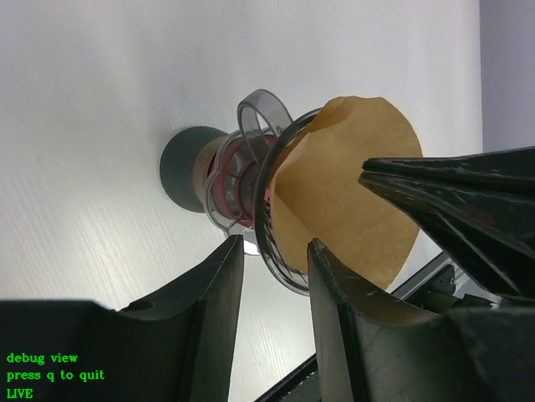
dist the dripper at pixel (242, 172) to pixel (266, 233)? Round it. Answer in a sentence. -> A string stretched from the dripper at pixel (242, 172) to pixel (266, 233) would measure 0.06 m.
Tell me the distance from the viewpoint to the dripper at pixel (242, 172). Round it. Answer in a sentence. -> The z-distance from the camera to the dripper at pixel (242, 172) is 0.20 m.
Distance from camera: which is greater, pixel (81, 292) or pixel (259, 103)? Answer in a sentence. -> Checking pixel (81, 292) against pixel (259, 103), the farther from the camera turns out to be pixel (81, 292).
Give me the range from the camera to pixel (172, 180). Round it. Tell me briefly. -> Pixel (172, 180) appears at a camera distance of 0.32 m.
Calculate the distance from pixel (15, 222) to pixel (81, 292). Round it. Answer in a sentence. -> The segment joining pixel (15, 222) and pixel (81, 292) has a length of 0.08 m.
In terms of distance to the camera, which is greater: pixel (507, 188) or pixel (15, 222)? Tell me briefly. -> For pixel (507, 188) versus pixel (15, 222), the deeper object is pixel (15, 222).
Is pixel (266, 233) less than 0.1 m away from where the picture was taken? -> No.
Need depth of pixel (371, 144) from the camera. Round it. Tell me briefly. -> The scene depth at pixel (371, 144) is 0.18 m.
